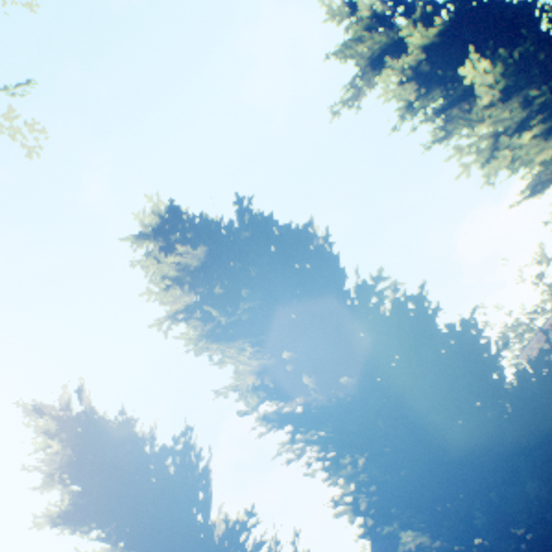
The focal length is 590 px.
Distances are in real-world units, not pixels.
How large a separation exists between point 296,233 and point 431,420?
12.5 feet

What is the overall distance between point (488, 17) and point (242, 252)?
6.09 meters

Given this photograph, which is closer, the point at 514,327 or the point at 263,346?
the point at 263,346

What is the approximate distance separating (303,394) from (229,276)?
8.95 feet

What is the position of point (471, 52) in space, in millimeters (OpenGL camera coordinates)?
(3344, 3758, -11737)

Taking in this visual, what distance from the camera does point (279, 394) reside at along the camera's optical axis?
10.3 meters

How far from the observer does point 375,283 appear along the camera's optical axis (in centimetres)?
1159

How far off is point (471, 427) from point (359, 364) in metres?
1.94

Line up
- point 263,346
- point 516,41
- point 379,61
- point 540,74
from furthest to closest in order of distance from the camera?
point 379,61
point 516,41
point 540,74
point 263,346

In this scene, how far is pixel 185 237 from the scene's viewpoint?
12475 mm

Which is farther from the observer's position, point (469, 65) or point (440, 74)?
point (440, 74)

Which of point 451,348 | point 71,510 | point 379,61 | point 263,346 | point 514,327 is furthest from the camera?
point 514,327

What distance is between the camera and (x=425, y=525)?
8.63m

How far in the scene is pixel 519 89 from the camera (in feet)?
39.2

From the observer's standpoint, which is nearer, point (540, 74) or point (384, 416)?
point (384, 416)

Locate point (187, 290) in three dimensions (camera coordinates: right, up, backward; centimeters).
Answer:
(-182, -37, -1185)

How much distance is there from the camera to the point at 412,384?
819cm

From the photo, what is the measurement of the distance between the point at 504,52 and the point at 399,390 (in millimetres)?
6945

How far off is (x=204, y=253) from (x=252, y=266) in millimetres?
1060

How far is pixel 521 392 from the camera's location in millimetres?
8996

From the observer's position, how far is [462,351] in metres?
8.72

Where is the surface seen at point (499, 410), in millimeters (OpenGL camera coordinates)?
(3533, -2242, -9695)

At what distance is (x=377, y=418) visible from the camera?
8.62 meters
